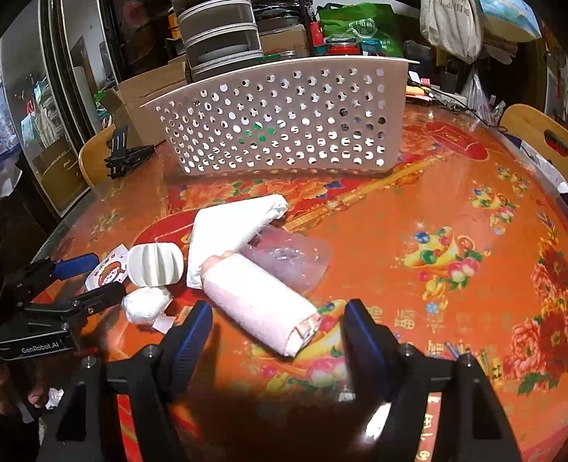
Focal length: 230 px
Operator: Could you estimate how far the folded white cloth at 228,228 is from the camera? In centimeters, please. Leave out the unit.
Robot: 16.7
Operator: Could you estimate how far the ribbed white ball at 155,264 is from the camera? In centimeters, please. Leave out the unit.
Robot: 13.3
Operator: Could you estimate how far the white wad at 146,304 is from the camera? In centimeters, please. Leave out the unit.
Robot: 12.7
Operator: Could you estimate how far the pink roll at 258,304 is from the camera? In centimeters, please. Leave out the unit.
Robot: 11.2
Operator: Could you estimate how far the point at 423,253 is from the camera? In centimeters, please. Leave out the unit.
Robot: 15.0
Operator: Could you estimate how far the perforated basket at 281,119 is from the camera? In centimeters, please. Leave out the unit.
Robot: 19.8
